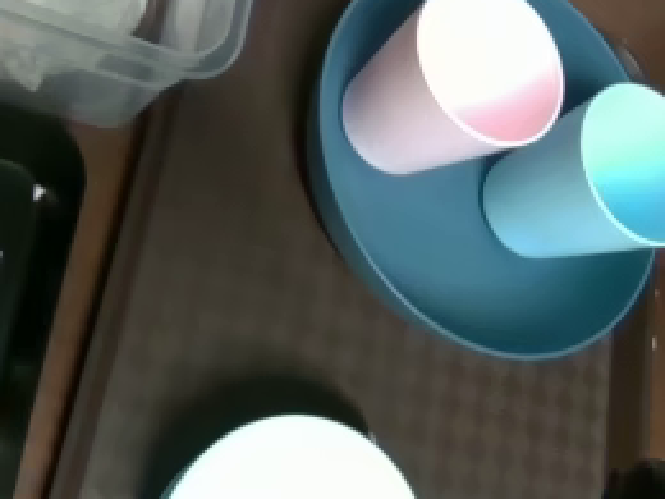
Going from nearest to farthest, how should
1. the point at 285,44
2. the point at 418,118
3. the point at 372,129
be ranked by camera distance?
the point at 418,118 < the point at 372,129 < the point at 285,44

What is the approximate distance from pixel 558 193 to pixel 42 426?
0.25 meters

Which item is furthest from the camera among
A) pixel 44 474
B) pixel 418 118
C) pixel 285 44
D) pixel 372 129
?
pixel 285 44

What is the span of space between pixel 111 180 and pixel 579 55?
10.35 inches

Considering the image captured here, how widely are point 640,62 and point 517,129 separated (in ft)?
0.75

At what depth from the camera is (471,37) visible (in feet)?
1.21

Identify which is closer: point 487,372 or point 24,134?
point 24,134

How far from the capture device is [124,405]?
0.34 metres

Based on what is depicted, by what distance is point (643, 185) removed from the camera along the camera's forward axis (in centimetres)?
42.4

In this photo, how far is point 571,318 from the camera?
43.1 cm

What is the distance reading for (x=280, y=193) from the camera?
401 millimetres

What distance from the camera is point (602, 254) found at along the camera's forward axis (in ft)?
1.48

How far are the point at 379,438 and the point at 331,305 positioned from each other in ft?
0.22

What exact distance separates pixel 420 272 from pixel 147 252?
5.58 inches

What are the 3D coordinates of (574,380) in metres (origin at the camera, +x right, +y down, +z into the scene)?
(0.126, 0.069, 0.469)

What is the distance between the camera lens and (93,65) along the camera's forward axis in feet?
0.97

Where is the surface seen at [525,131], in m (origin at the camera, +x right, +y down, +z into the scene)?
(0.079, -0.050, 0.363)

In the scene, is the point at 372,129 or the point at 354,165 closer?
the point at 372,129

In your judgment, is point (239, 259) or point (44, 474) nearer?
point (44, 474)

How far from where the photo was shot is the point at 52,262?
332mm

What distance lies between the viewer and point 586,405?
471 millimetres

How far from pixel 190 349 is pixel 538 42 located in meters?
0.20

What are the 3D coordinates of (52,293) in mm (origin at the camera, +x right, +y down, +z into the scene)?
(-114, 18, 326)
